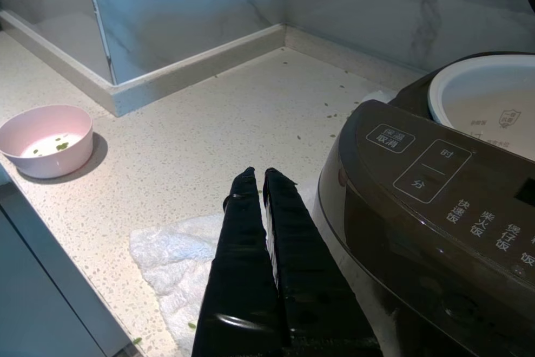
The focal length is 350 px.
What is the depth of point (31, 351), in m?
0.733
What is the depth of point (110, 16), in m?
0.468
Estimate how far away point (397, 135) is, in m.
0.186
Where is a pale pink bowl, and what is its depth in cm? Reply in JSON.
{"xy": [47, 121], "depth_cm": 48.8}
